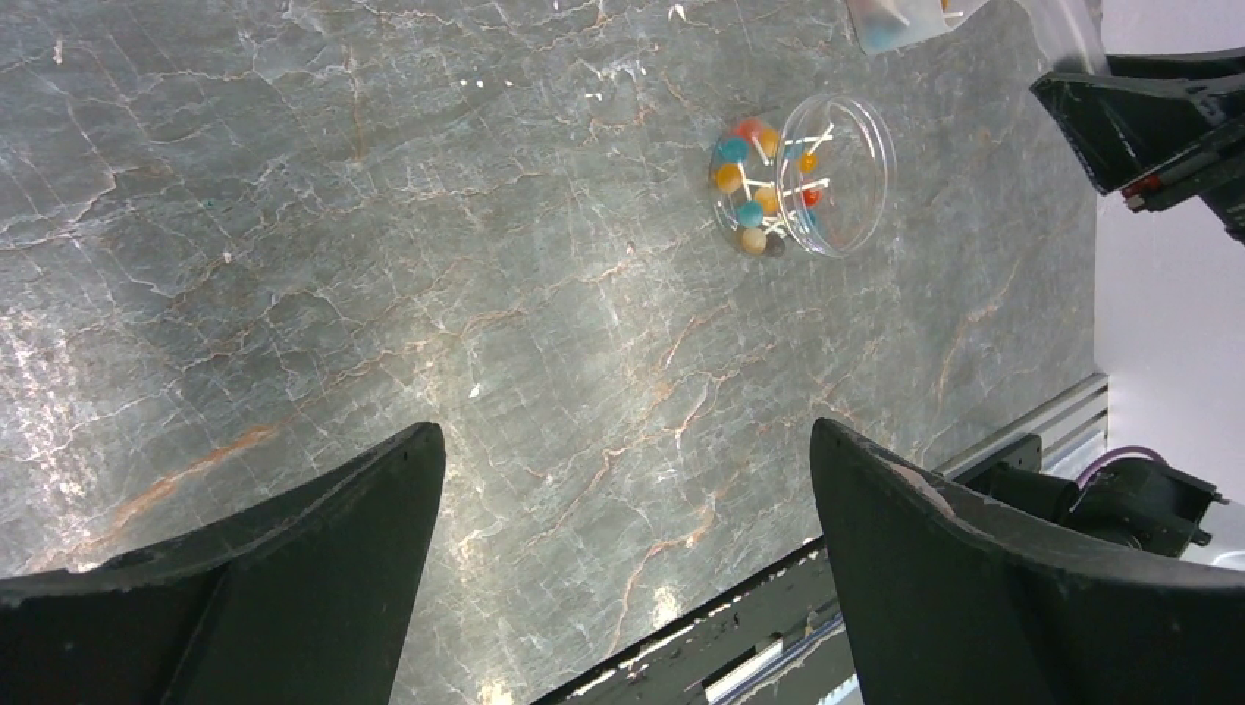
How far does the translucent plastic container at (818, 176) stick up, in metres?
0.018 m

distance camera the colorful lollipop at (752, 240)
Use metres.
0.361 m

